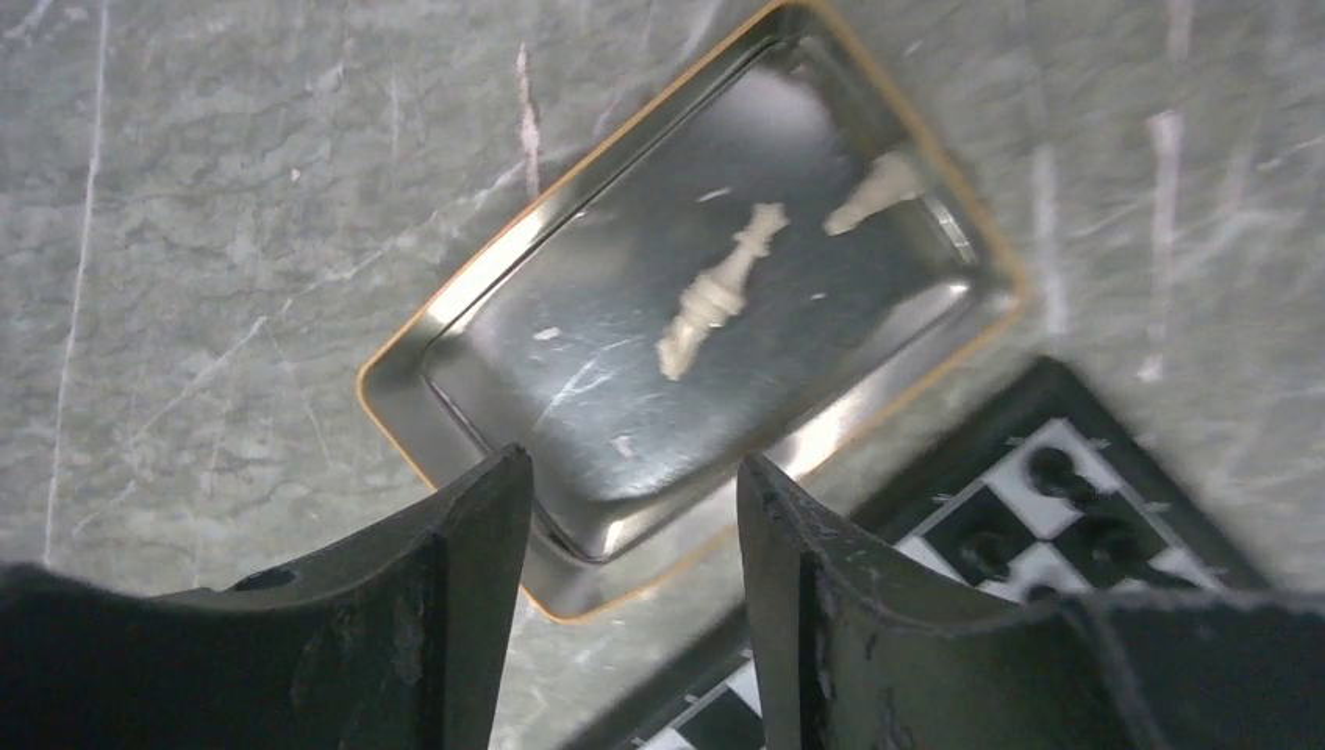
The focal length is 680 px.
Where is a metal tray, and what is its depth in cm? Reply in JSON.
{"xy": [517, 363], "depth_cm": 26.8}
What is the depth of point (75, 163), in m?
0.276
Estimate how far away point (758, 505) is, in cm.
11.7
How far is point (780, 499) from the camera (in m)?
0.109
